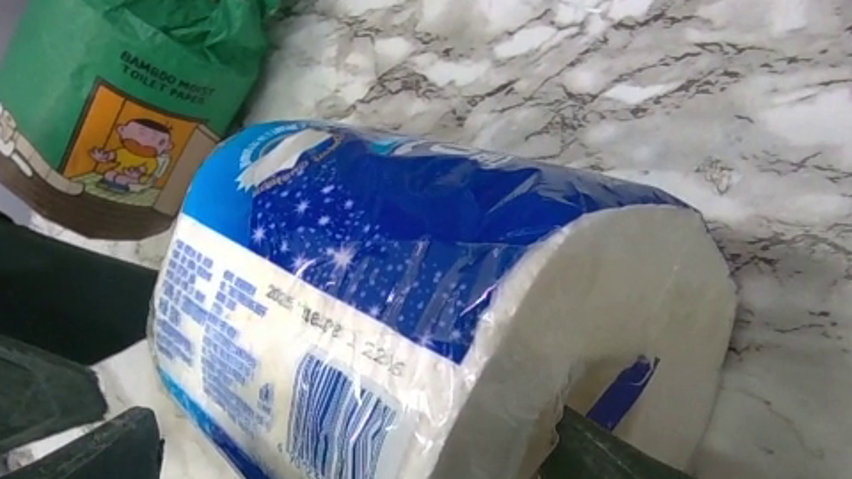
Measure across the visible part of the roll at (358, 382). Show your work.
Physical size ≈ 14.1 cm
Edge pixels: (149, 333), (686, 459)
Size in pixels = √((686 - 149)² + (459 - 333)²) = 552 px
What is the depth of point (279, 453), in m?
0.138
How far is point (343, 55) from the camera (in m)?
0.305
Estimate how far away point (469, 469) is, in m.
0.114
